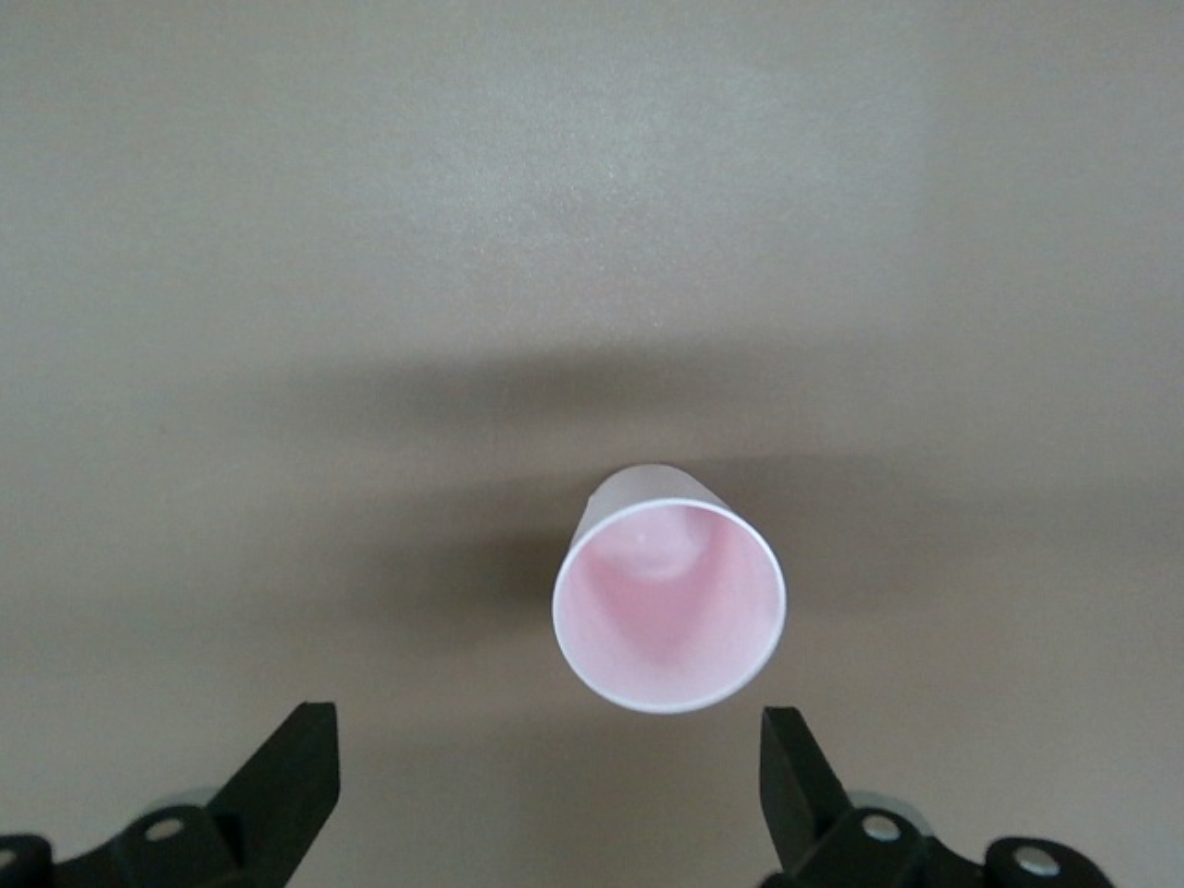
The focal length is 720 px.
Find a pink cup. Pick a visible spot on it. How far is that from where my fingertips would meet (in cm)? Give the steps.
Where the fingertips would meet: pixel (552, 723), depth: about 16.4 cm
Pink cup: pixel (685, 574), depth: about 31.1 cm
Forward = object depth - fingertip depth = 31.1 - 16.4 = 14.7 cm
Right of the fingertips: about 4.8 cm
Down from the fingertips: about -0.9 cm
Straight-line distance = sqrt(forward^2 + right^2 + down^2) = sqrt(14.7^2 + 4.8^2 + (-0.9)^2) = 15.5 cm
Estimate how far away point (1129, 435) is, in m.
0.314
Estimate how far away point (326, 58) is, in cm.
26.8
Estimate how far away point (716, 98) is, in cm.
27.5
